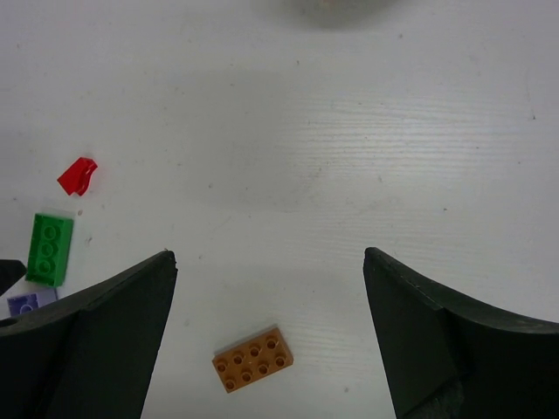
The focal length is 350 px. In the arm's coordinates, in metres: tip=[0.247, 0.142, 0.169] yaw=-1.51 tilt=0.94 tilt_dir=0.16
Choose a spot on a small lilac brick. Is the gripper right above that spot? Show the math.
Small lilac brick: at (20, 305)
Spot straight below the gripper: (299, 244)
Offset right in the picture: about -0.249 m
Offset up in the picture: about -0.053 m
Picture right, in the arm's axes = (cos(yaw), sin(yaw)) = (cos(-1.51), sin(-1.51)) = (0.061, -0.998)
Picture up, in the arm's axes = (-sin(yaw), cos(yaw)) = (0.998, 0.061)
Move = offset right * picture right + offset up * picture up = -0.249 * (0.061, -0.998) + (-0.053) * (0.998, 0.061) = (-0.068, 0.245) m
Goal = tip + move = (0.247, 0.142) + (-0.068, 0.245) = (0.179, 0.387) m
Distance to move = sqrt((-0.068)^2 + 0.245^2) = 0.254 m
Lined up (within 0.02 m)? 0.254 >= 0.02, so no
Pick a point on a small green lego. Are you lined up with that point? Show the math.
Small green lego: at (51, 236)
Spot straight below the gripper: (299, 244)
Offset right in the picture: about -0.229 m
Offset up in the picture: about 0.008 m
Picture right, in the arm's axes = (cos(yaw), sin(yaw)) = (cos(-1.51), sin(-1.51)) = (0.061, -0.998)
Picture up, in the arm's axes = (-sin(yaw), cos(yaw)) = (0.998, 0.061)
Move = offset right * picture right + offset up * picture up = -0.229 * (0.061, -0.998) + 0.008 * (0.998, 0.061) = (-0.006, 0.229) m
Goal = tip + move = (0.247, 0.142) + (-0.006, 0.229) = (0.241, 0.371) m
Distance to move = sqrt((-0.006)^2 + 0.229^2) = 0.229 m
Lined up (within 0.02 m)? 0.229 >= 0.02, so no
